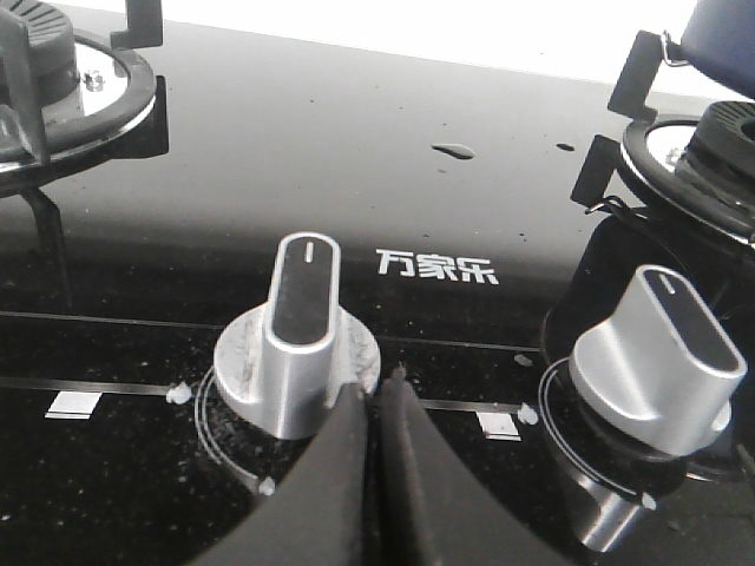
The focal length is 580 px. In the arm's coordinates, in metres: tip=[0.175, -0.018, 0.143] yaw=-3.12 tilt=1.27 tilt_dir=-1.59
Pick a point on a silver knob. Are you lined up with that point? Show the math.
Silver knob: pixel (301, 342)
Where the gripper would land if lowered straight down: (349, 519)
Error right in the picture ≈ -0.017 m
Error up in the picture ≈ 0.016 m
Picture right, in the arm's axes = (cos(yaw), sin(yaw)) = (cos(-3.12), sin(-3.12)) = (-1.000, -0.022)
Picture up, in the arm's axes = (-sin(yaw), cos(yaw)) = (0.022, -1.000)
Move = error right × picture right + error up × picture up = -0.017 × (-1.000, -0.022) + 0.016 × (0.022, -1.000) = (0.017, -0.016) m
Target = tip + move = (0.175, -0.018) + (0.017, -0.016) = (0.192, -0.034) m
Distance to move = √(0.017² + (-0.016)²) = 0.023 m
Lined up (within 0.02 m)? 0.023 ≥ 0.02, so no
